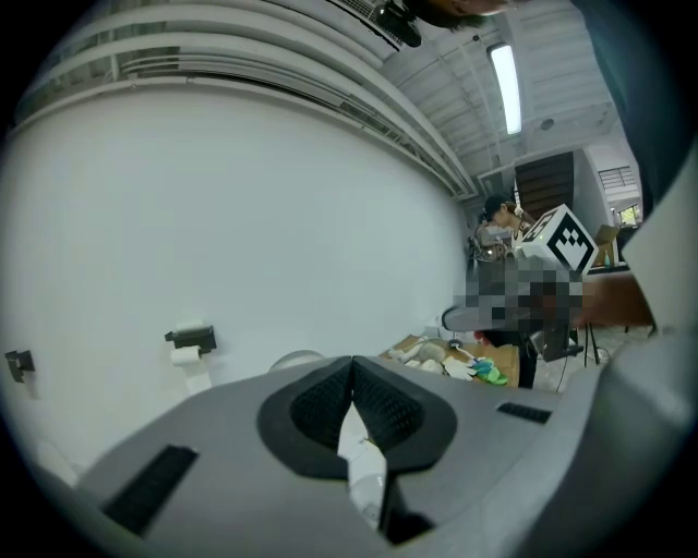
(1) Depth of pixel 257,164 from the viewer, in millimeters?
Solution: 680 millimeters
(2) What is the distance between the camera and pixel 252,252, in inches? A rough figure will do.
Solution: 26 inches
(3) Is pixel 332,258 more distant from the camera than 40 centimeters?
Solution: yep
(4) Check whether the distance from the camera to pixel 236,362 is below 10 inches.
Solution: nope
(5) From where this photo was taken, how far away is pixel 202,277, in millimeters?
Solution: 524 millimeters
